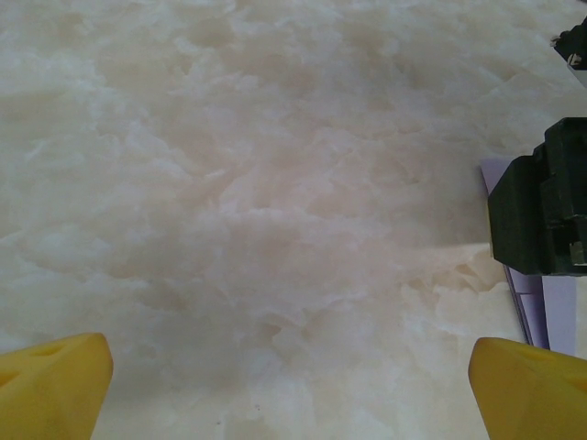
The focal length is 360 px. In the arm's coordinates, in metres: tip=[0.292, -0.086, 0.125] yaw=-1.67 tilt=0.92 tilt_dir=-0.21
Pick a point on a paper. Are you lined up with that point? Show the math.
Paper: pixel (545, 300)
Spot straight below the gripper: (259, 378)
Offset right in the image: about 0.182 m
Offset up in the image: about 0.048 m
Image right, in the arm's axes = (cos(yaw), sin(yaw)) = (cos(-1.67), sin(-1.67)) = (-0.099, -0.995)
Image up, in the arm's axes = (-sin(yaw), cos(yaw)) = (0.995, -0.099)
Move = offset right * image right + offset up * image up = 0.182 * (-0.099, -0.995) + 0.048 * (0.995, -0.099) = (0.030, -0.186) m
New position = tip + move = (0.292, -0.086) + (0.030, -0.186) = (0.322, -0.272) m
Length of the move = sqrt(0.030^2 + (-0.186)^2) = 0.188 m
Lined up (within 0.02 m)? 0.188 >= 0.02, so no
